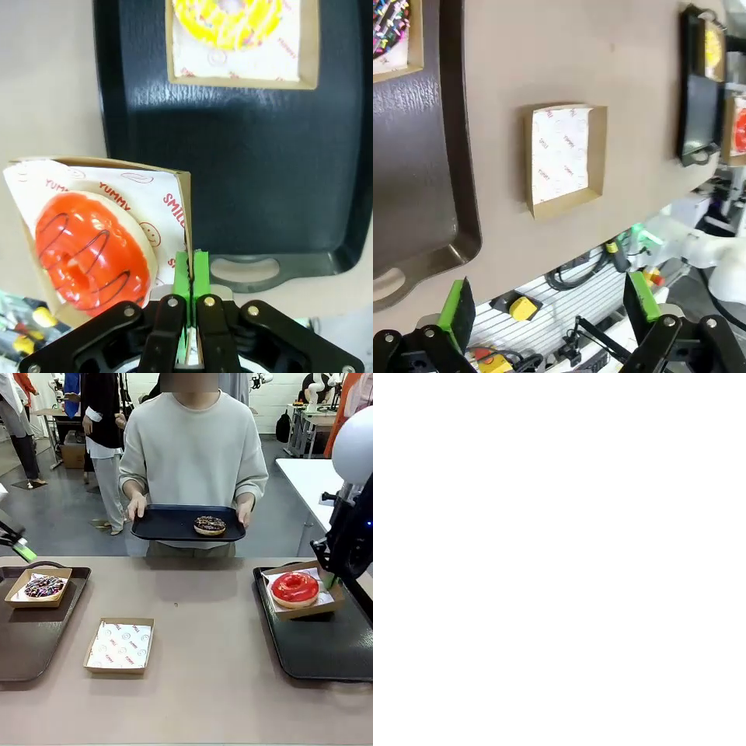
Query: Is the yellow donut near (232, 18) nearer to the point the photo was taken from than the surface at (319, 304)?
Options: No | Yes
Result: Yes
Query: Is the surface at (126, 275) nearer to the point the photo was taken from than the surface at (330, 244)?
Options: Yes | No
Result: Yes
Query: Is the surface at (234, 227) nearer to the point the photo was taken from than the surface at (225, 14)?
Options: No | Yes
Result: No
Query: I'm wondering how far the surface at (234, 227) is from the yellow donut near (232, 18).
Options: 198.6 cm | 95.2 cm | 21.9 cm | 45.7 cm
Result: 21.9 cm
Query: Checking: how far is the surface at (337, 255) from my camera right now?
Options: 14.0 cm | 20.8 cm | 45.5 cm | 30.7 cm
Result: 30.7 cm
